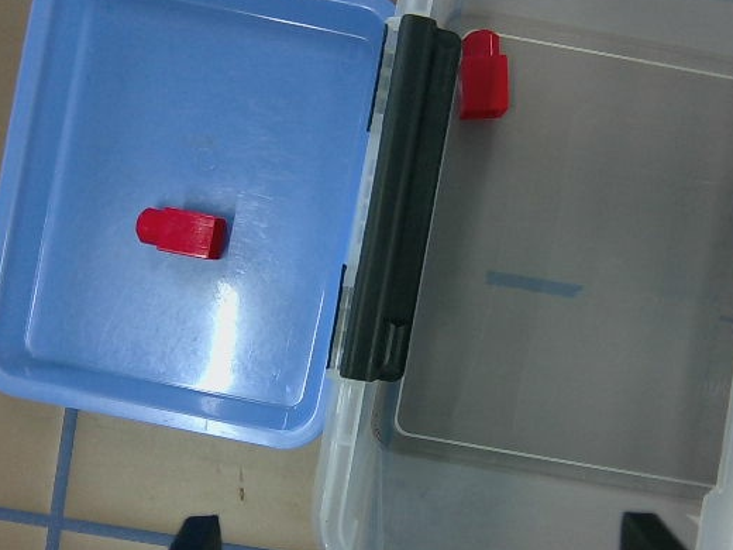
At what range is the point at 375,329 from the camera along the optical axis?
0.320 m

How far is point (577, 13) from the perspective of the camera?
487 millimetres

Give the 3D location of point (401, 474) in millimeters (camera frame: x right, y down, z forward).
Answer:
(25, 143, 465)

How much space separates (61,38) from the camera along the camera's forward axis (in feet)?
1.580

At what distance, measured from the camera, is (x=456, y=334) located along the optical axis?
0.491 m

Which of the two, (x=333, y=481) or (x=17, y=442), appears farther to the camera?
(x=17, y=442)

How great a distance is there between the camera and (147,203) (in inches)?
19.46

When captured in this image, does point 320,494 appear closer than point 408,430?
Yes

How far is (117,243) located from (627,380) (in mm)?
399

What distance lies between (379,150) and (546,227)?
0.214 meters

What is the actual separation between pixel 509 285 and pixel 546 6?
0.691 feet

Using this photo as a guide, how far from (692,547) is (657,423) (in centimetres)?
8.8

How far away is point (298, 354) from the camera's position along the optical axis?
49.4 centimetres

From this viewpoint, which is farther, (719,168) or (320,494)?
(719,168)

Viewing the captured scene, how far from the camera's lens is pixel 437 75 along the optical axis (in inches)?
12.68

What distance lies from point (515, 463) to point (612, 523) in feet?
0.256

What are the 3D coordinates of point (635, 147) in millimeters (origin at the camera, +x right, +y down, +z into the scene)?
(202, -96, 488)

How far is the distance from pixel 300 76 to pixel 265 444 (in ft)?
0.899

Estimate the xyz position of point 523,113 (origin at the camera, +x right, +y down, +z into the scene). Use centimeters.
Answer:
(11.8, -12.1, 48.8)

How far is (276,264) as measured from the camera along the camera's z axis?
494 millimetres

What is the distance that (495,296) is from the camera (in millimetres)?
490
